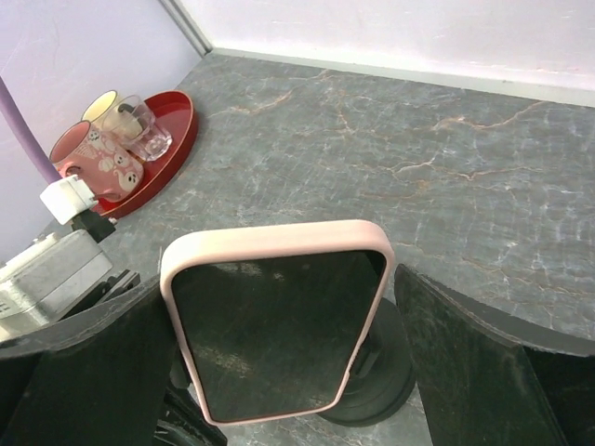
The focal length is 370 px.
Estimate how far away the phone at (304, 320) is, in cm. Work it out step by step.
Physical size ≈ 7.5 cm
Endpoints: (176, 331), (374, 315)
Size in pixels = sqrt((374 - 176)^2 + (331 - 315)^2) = 199 px
Depth = focal length * physical size / size in pixels = 370 * 7.5 / 199 = 13.9 cm
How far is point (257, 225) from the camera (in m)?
0.45
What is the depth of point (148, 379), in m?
0.11
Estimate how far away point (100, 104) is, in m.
0.68
